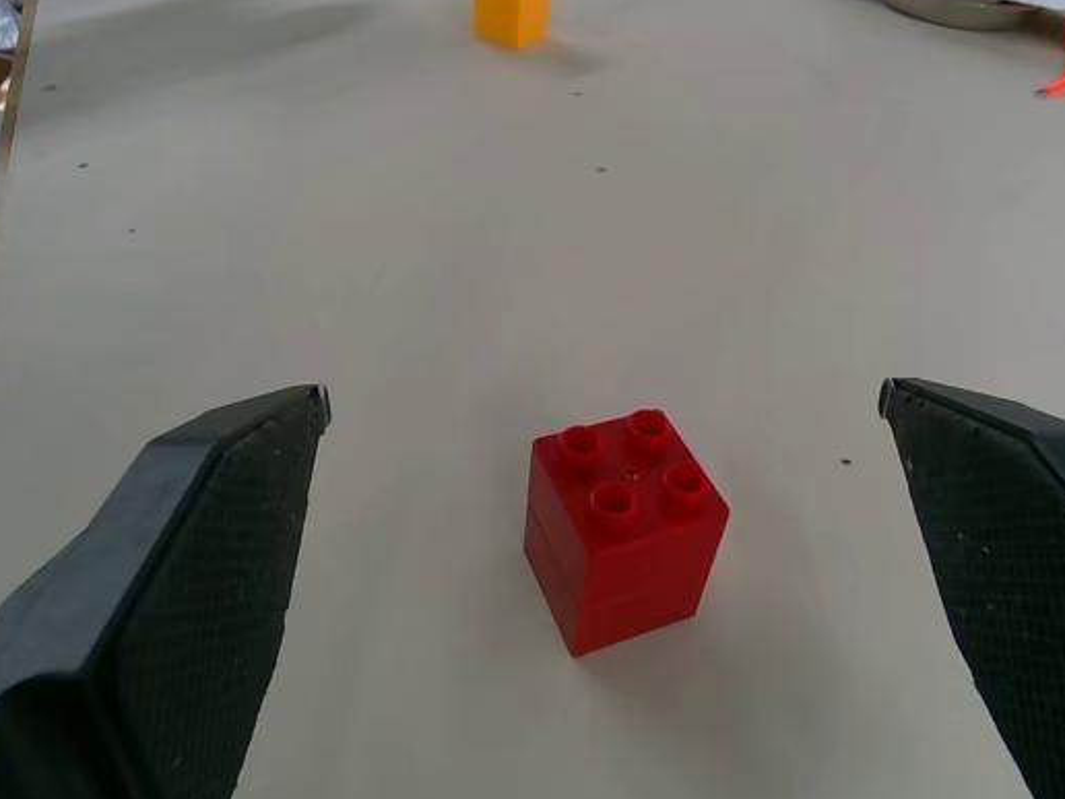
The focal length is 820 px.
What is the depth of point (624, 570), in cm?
15.1
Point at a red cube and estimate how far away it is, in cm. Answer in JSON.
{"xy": [628, 515], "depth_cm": 14.6}
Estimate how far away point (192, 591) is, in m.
0.066
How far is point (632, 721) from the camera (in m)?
0.155
